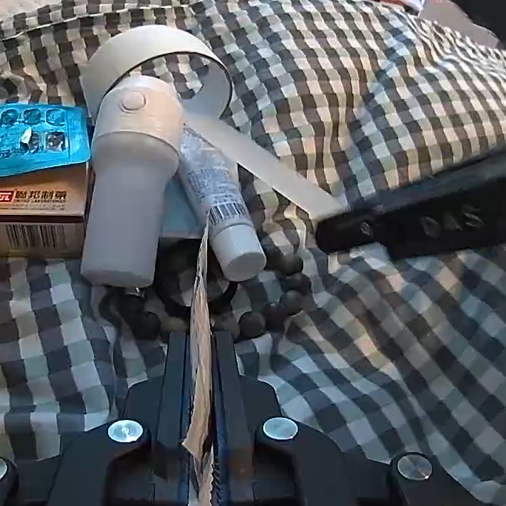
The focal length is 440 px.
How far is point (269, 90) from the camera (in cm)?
28.0
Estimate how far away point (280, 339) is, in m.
0.210
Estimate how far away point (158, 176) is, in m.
0.201
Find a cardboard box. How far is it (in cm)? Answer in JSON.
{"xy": [28, 213], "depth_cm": 19.9}
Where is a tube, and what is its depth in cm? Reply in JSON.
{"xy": [210, 178], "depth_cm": 21.4}
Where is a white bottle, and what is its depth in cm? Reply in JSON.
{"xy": [134, 155], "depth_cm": 19.6}
